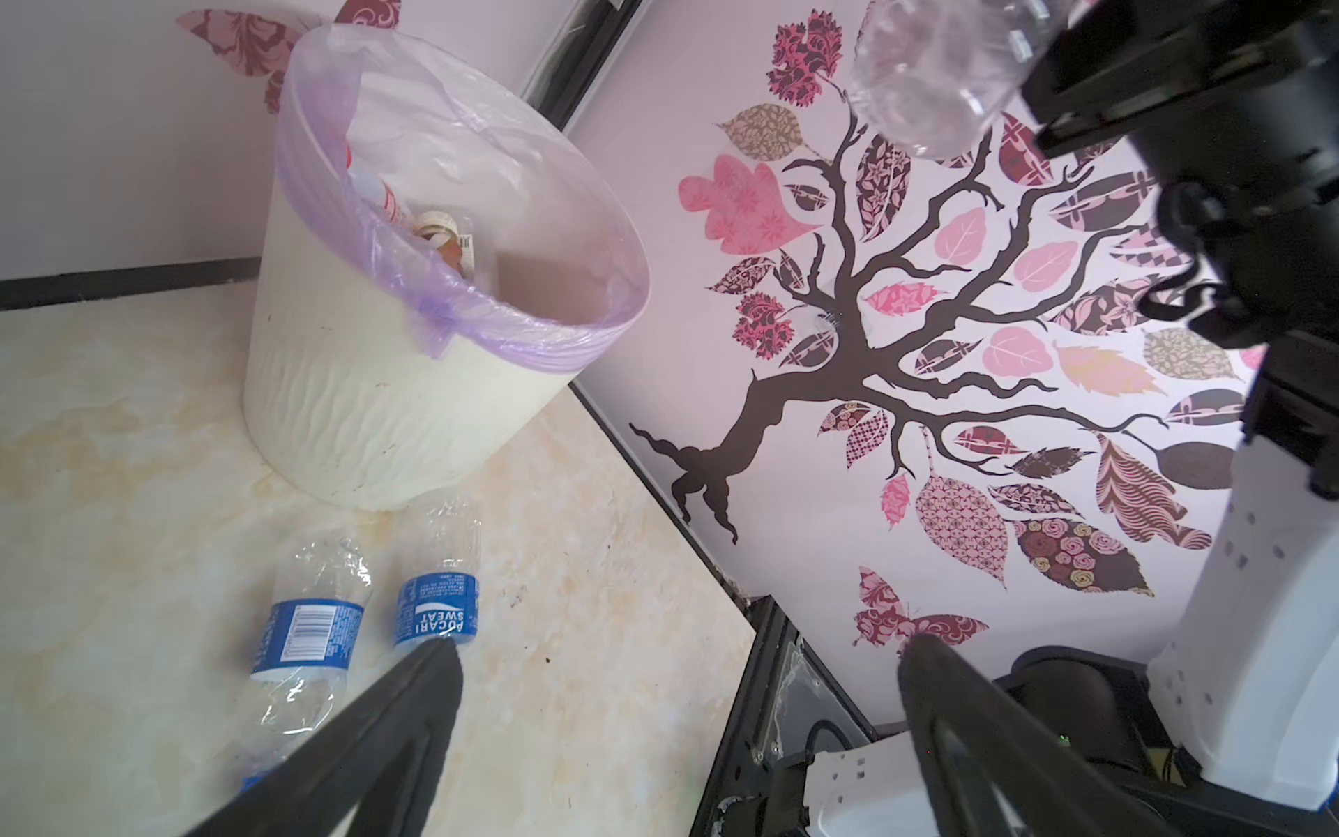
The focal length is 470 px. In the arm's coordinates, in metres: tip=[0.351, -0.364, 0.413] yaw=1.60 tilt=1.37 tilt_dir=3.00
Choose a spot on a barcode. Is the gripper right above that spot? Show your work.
Barcode: pixel (314, 617)
Spot straight below the gripper: below the picture
Offset right in the picture ≈ -0.049 m
Offset up in the picture ≈ 0.115 m
Picture right, in the arm's axes = (cos(yaw), sin(yaw)) = (cos(1.60), sin(1.60)) = (-0.029, 1.000)
Picture up, in the arm's axes = (-sin(yaw), cos(yaw)) = (-1.000, -0.029)
Move = offset right × picture right + offset up × picture up = -0.049 × (-0.029, 1.000) + 0.115 × (-1.000, -0.029) = (-0.114, -0.052) m
Target = tip + move = (0.351, -0.364) + (-0.114, -0.052) = (0.237, -0.416) m
Length of the move = √((-0.114)² + (-0.052)²) = 0.125 m
Lined up (within 0.02 m)? 0.125 ≥ 0.02, so no
